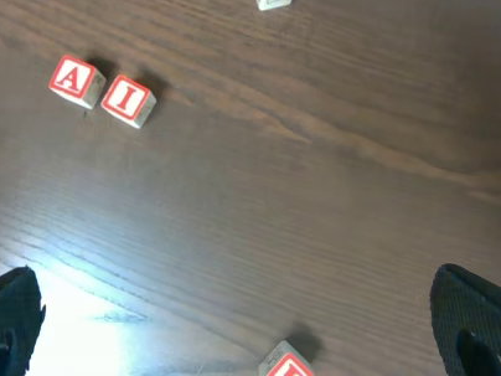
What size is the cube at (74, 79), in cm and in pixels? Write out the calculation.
Actual span ≈ 3.8 cm
Endpoints: (55, 70), (99, 92)
Span in the image = √((99 - 55)² + (92 - 70)²) = 49 px
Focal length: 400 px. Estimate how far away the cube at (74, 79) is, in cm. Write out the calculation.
Depth = focal length · actual span / span in the image = 400 · 3.8 / 49 = 31.0 cm
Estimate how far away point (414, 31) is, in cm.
36.4
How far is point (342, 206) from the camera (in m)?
0.340
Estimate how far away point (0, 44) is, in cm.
36.0
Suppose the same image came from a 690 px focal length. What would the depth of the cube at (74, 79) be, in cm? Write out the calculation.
Depth = focal length · actual span / span in the image = 690 · 3.8 / 49 = 53.5 cm
